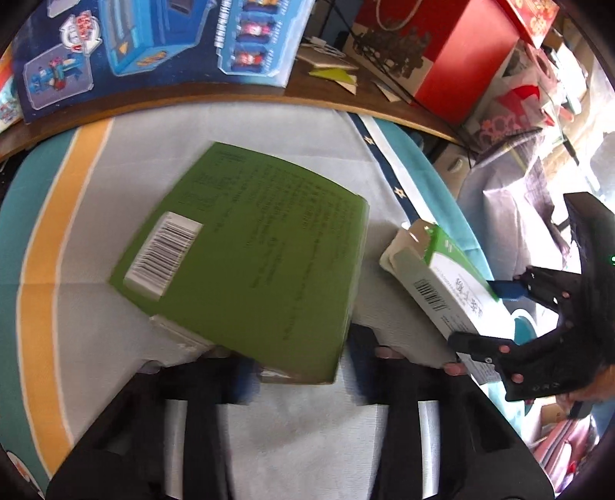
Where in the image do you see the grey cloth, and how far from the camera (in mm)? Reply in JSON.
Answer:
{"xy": [269, 127], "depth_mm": 231}

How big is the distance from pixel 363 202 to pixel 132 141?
8.97 inches

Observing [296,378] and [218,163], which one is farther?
[218,163]

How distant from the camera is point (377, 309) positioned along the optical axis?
0.542ft

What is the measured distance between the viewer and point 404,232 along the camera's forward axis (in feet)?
0.53

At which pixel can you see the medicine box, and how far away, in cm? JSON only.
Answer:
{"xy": [442, 277], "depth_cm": 13.9}

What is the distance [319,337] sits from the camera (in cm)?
8.3

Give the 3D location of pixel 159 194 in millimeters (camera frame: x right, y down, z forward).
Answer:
(-113, -45, 161)

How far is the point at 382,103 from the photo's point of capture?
319 millimetres

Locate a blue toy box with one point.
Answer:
(154, 42)

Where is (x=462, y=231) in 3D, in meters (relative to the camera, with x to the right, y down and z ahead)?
(0.202, -0.024, 0.246)

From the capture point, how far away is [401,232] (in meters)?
0.16

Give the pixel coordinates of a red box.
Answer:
(461, 50)

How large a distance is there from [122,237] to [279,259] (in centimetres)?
12.9

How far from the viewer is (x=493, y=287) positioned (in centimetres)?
16.9

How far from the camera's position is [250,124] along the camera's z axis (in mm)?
225

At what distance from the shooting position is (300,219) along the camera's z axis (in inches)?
4.13

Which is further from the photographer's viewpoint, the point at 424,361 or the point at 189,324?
the point at 424,361

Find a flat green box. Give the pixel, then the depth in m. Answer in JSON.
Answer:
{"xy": [250, 250], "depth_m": 0.091}

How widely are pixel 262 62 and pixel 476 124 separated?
543 mm

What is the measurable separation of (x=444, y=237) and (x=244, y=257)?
0.15 meters

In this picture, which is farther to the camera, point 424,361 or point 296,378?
point 424,361
